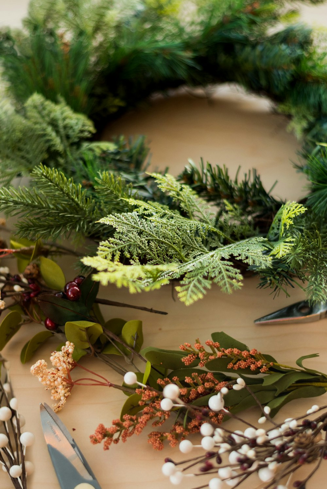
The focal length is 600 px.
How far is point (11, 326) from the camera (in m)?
0.514
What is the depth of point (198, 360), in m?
0.468
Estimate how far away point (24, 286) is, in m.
0.530
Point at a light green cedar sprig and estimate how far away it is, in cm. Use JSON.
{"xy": [174, 247], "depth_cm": 44.1}
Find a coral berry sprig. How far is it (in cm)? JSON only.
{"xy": [226, 353], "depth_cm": 45.4}
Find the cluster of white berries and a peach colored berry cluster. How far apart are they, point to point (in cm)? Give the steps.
Cluster of white berries: pixel (205, 430), depth ≈ 41.4 cm
Peach colored berry cluster: pixel (160, 415), depth ≈ 44.6 cm
Offset in the image plane ≈ 3.1 cm
Depth offset = 44.6 - 41.4 = 3.2 cm
Total distance = √(offset in the image plane² + depth offset²) = √(3.1² + 3.2²) = 4.5 cm
